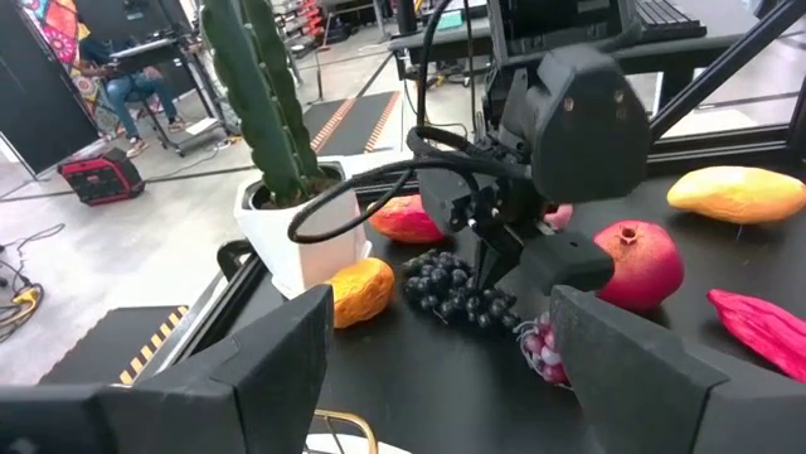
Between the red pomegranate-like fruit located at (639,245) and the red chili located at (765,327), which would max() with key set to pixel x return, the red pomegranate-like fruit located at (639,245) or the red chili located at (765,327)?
the red chili
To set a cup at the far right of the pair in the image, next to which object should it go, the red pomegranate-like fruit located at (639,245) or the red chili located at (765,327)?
the red chili
